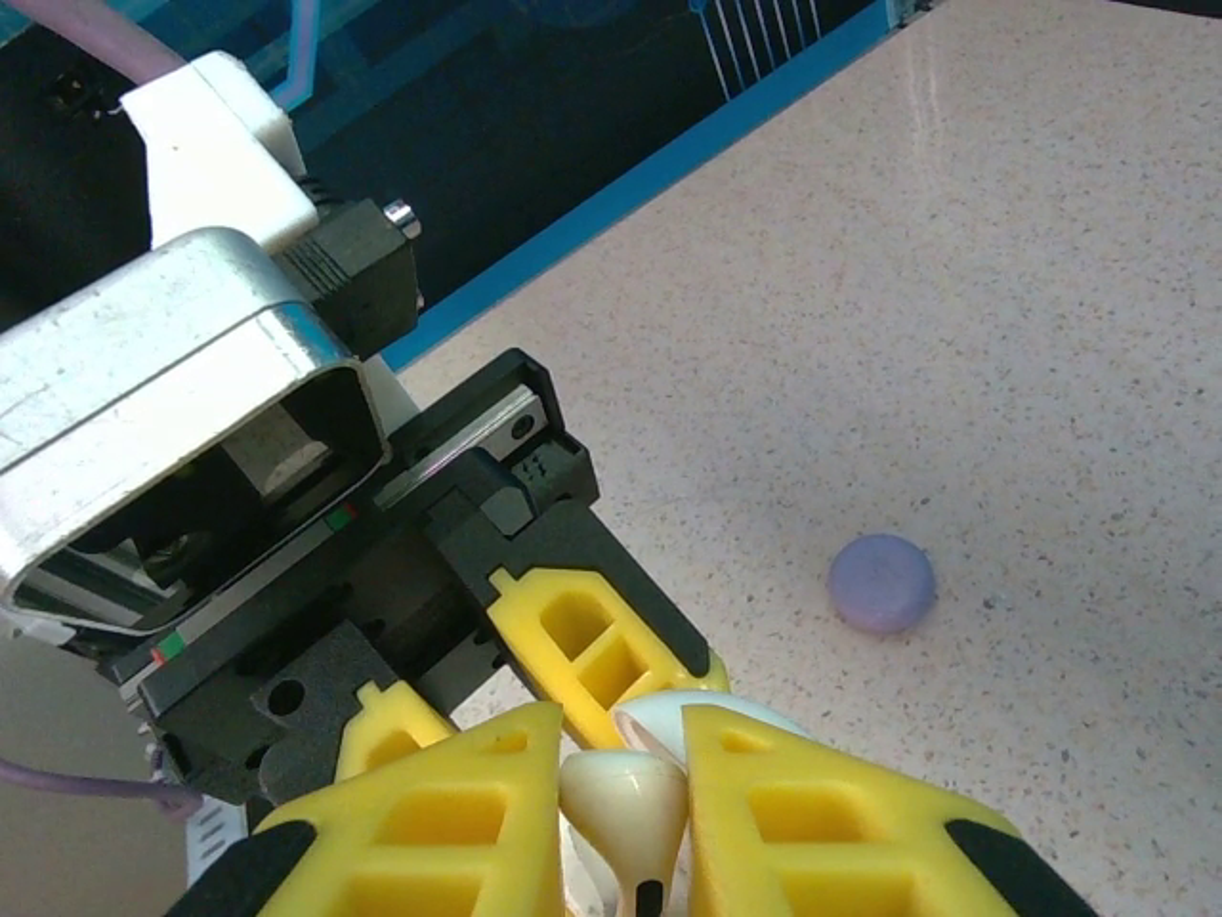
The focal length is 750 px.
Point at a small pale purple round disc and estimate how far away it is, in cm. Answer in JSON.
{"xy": [881, 581], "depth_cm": 35.6}
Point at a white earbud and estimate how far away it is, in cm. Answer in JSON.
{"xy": [621, 797], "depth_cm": 8.9}
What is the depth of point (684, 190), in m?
0.656
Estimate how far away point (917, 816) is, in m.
0.063
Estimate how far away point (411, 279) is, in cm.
10.3
